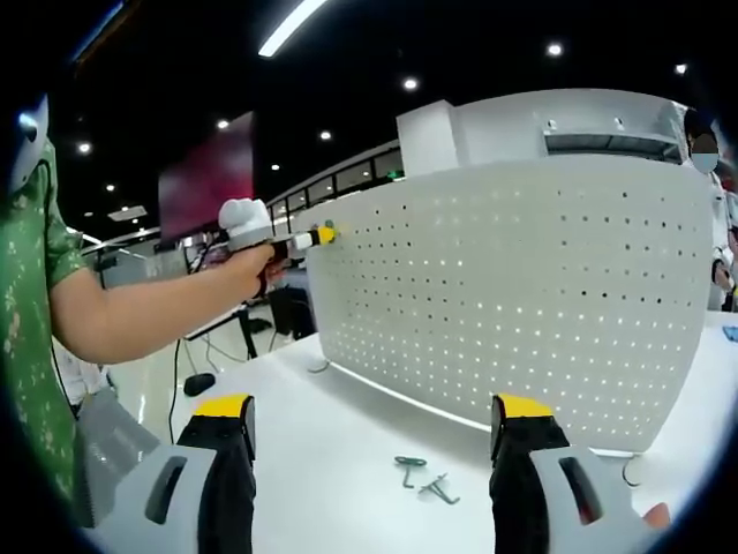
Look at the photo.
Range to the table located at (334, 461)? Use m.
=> 0.285 metres
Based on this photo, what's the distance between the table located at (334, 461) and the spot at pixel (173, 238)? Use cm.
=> 97.9 centimetres
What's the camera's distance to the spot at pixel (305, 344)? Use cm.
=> 71.5 centimetres
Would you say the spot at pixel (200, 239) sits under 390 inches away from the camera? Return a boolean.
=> true
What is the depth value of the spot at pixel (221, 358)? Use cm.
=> 239.7 centimetres
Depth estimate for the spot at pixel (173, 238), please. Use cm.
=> 72.6 centimetres
